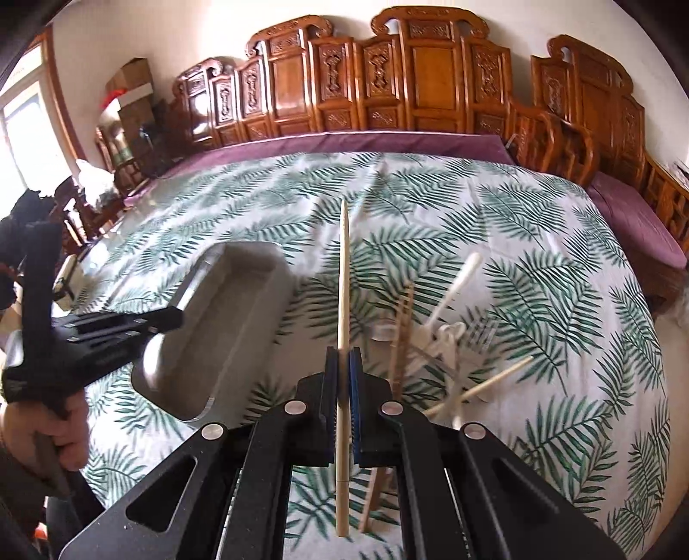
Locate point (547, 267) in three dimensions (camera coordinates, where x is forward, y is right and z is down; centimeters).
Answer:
(27.3, 27.0, -3.1)

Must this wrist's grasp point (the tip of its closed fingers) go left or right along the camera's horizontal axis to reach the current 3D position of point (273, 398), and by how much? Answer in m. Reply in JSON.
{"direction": "left", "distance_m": 0.065}

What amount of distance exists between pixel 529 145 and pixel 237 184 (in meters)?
0.866

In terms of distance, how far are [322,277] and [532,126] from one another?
31.88 inches

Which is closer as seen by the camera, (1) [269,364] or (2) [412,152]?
(1) [269,364]

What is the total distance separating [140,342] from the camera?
13.6 cm

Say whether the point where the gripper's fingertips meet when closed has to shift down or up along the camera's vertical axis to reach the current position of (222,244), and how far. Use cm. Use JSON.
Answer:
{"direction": "up", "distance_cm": 9.6}

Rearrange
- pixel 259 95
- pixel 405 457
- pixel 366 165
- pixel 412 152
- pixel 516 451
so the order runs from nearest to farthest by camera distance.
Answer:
1. pixel 405 457
2. pixel 516 451
3. pixel 366 165
4. pixel 412 152
5. pixel 259 95

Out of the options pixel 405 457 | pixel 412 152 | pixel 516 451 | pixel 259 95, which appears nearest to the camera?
pixel 405 457

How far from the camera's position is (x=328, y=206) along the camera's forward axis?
0.419 metres

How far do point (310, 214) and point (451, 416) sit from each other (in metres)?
0.346

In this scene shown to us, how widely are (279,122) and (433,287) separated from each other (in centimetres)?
133.2

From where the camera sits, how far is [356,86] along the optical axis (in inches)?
37.27

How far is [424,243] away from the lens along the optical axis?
33.0cm

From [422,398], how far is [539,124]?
792mm

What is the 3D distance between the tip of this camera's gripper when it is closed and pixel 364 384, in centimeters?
3.6

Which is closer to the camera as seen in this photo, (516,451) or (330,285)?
(516,451)

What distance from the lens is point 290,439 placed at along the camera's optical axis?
6.9 cm

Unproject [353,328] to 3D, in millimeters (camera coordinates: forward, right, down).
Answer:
(264, 11, 38)

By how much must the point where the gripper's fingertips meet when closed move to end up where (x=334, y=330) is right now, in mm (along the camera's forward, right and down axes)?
(137, -10, 3)

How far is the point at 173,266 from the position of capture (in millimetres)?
391

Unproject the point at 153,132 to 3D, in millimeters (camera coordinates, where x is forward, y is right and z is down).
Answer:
(1183, -1260, -1052)

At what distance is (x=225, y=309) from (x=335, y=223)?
0.656 ft

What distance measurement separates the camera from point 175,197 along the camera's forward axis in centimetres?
62.3

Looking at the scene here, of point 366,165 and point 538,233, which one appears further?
point 366,165

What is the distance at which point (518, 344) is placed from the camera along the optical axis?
21.8cm

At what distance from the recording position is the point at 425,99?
888mm
